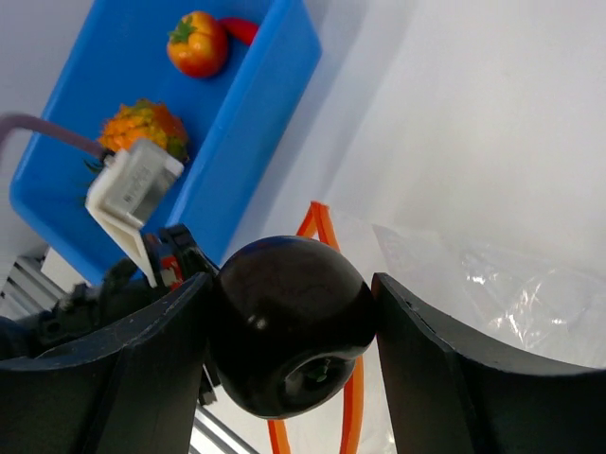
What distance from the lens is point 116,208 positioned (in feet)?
0.60

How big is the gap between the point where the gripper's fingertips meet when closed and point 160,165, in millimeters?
98

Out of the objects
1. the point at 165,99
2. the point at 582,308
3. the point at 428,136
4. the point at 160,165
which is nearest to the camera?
the point at 160,165

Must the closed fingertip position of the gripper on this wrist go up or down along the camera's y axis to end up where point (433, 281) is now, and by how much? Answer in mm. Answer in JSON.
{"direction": "down", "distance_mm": 28}

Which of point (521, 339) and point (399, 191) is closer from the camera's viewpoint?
point (521, 339)

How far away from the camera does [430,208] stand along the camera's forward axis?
0.36 metres

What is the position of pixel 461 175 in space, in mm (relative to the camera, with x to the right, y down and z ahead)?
(153, -53, 357)

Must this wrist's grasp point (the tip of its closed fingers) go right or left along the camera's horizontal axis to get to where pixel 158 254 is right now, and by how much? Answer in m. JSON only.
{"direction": "left", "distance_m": 0.076}

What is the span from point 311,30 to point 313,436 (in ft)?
1.42

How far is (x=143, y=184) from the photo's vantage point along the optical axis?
0.614 ft

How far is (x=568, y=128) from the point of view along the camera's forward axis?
32.5 cm

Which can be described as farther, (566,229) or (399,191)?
(399,191)

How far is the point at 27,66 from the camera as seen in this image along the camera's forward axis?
1.904 feet

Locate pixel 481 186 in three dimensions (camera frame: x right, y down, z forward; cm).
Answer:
(16.8, -4.1, 34.7)

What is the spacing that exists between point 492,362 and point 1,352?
0.17 metres

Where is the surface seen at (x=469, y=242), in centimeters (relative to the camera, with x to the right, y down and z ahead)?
(15.4, 1.2, 34.3)

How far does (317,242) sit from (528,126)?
0.30 m

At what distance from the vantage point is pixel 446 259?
34.9 cm

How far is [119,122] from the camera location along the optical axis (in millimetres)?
438

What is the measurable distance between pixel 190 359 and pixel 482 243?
301mm

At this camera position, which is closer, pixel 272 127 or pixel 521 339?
pixel 521 339

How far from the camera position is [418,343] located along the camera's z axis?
9.4cm

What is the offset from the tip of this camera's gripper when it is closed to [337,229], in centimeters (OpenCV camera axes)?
(4.1, -2.1, 25.4)

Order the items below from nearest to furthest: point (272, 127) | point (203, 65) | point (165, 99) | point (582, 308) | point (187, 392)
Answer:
1. point (187, 392)
2. point (582, 308)
3. point (272, 127)
4. point (203, 65)
5. point (165, 99)

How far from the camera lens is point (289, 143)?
0.45 meters

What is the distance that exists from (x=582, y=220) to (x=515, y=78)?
0.15m
